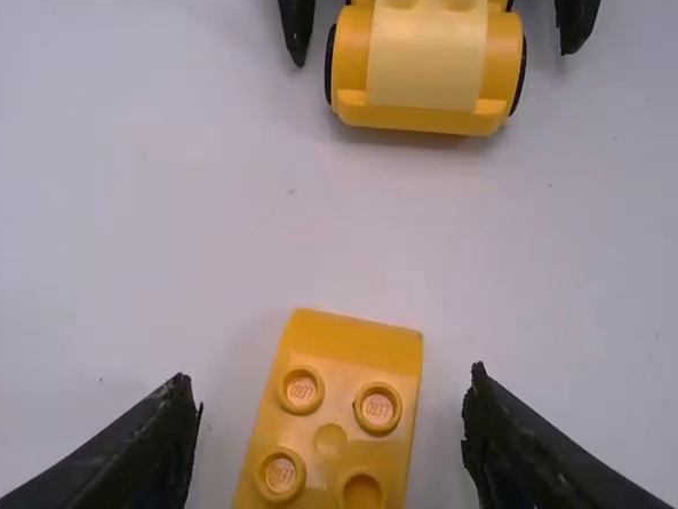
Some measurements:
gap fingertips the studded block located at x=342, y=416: 7 mm
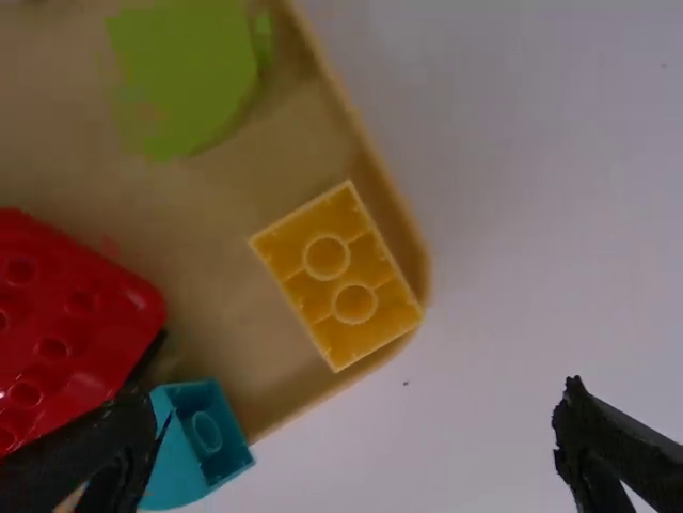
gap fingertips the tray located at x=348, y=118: 84 mm
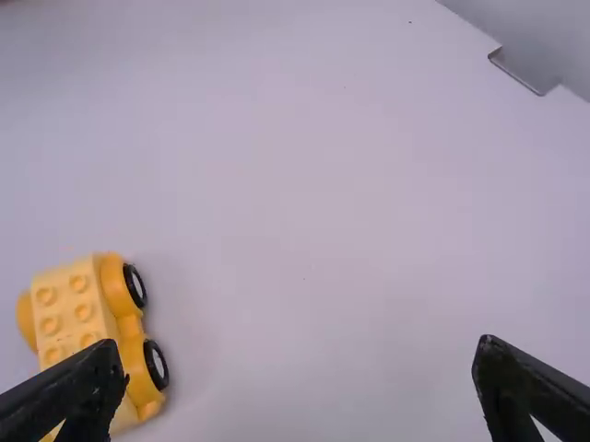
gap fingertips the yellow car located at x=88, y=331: 133 mm
